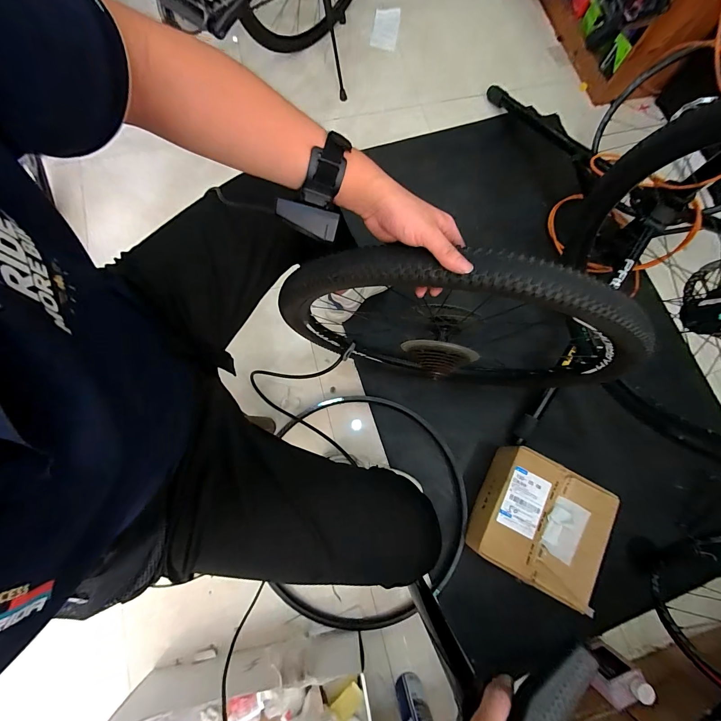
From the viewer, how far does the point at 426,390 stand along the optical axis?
0.963 meters

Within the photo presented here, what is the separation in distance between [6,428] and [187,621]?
103.5 cm

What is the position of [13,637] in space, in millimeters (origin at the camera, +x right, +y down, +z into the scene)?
(-177, 141, 172)

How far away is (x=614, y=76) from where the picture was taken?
4.257 ft

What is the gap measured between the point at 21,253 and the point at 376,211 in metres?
0.288

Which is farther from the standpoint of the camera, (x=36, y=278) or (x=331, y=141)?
(x=331, y=141)

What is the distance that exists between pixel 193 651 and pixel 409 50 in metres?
2.227

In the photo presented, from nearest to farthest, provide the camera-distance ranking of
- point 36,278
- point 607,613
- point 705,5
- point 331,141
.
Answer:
point 36,278, point 331,141, point 607,613, point 705,5

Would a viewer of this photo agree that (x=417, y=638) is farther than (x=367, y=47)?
No

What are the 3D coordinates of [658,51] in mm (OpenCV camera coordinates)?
(1061, -1101, 1200)

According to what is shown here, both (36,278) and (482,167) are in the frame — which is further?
(482,167)

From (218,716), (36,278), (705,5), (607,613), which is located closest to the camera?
(36,278)

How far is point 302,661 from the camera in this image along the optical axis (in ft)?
2.332

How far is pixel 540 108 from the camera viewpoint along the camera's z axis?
53.76 inches

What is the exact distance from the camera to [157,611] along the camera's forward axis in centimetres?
90.7

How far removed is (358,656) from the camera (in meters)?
0.733

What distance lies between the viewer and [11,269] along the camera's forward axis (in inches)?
6.92

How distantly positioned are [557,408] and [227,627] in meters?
1.091

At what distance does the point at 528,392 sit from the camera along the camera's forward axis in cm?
92.7

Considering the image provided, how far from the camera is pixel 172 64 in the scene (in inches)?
10.17

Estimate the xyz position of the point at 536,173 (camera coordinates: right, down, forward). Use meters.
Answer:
(0.620, -0.658, 1.188)

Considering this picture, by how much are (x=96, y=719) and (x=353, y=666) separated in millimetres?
595

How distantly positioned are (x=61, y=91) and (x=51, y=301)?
0.130 m
